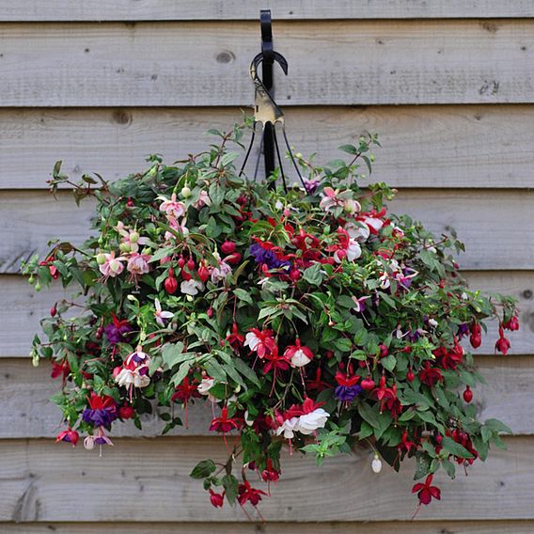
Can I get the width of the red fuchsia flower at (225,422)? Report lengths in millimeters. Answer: Around 45 mm, I'd say.
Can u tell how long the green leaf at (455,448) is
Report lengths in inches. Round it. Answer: 2 in, roughly.
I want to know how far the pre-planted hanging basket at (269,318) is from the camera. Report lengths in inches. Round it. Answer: Roughly 58 in from the viewpoint.
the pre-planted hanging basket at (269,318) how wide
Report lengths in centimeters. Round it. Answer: Somewhere near 72 cm.
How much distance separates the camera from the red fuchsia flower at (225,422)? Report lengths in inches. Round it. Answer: 60 in from the camera.
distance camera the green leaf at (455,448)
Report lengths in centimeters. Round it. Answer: The depth is 157 cm.
